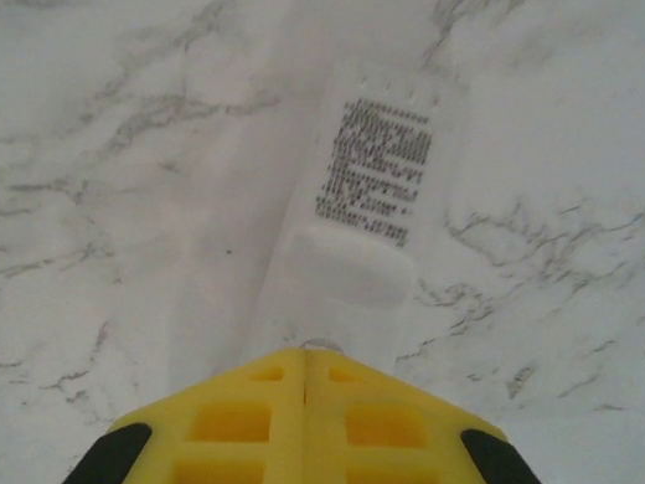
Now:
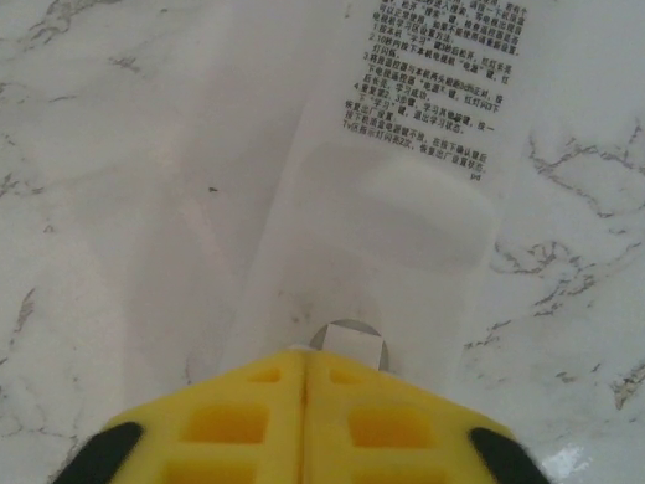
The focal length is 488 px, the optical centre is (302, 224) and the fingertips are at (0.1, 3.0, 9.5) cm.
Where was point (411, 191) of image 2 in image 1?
[359, 254]
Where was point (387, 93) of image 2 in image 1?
[343, 192]
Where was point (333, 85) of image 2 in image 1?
[308, 186]
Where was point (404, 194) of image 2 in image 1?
[355, 256]
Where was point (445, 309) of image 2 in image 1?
[383, 330]
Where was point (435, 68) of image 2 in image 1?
[374, 175]
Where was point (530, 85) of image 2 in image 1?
[435, 184]
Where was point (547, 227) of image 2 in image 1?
[458, 274]
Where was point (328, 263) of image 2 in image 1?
[307, 301]
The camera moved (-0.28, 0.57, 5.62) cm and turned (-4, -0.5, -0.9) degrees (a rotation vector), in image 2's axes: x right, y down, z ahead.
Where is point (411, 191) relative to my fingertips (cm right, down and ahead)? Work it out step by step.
Same point in image 1: (359, 254)
Lens distortion: small
Corrected for the turn = (359, 254) rotated by (4, 0.5, 0.9) degrees = (363, 221)
Parallax in x = 363 − 411 = -48 px
Pixels from centre = 363 − 302 = 61 px
Depth = (focal length × move right − pixels from centre × move ahead) / parallax = (488 × (-0.28) − 61 × 5.62) / (-48) = (-136.64 − 342.82) / (-48) = -479.46 / (-48) = 10.0 cm
Right of the camera = (x − centre x) × depth / focal length = (411 − 302) × 10.0 / 488 = 2.2 cm
Down from the camera = (y − centre y) × depth / focal length = (191 − 224) × 10.0 / 488 = -0.7 cm
Offset = (right, down, depth) − fingertips = (2.2, -0.7, 10.0) − (0.1, 3.0, 9.5) = (2.1, -3.7, 0.5) cm
Would the fingertips close on that exact spot? no
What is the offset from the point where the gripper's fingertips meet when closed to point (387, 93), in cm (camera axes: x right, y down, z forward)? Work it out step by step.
Same point in image 1: (343, 192)
Lens distortion: small
Corrected for the turn = (343, 192) rotated by (4, 0.5, 0.9) degrees = (348, 158)
Parallax in y = 158 − 93 = 65 px
Pixels from centre = 158 − 224 = -66 px
Depth = (focal length × move down − pixels from centre × move ahead) / parallax = (488 × 0.57 − (-66) × 5.62) / 65 = (278.16 − (-370.92)) / 65 = 649.08 / 65 = 10.0 cm
Right of the camera = (x − centre x) × depth / focal length = (387 − 302) × 10.0 / 488 = 1.7 cm
Down from the camera = (y − centre y) × depth / focal length = (93 − 224) × 10.0 / 488 = -2.7 cm
Offset = (right, down, depth) − fingertips = (1.7, -2.7, 10.0) − (0.1, 3.0, 9.5) = (1.6, -5.7, 0.5) cm
Would the fingertips close on that exact spot? no
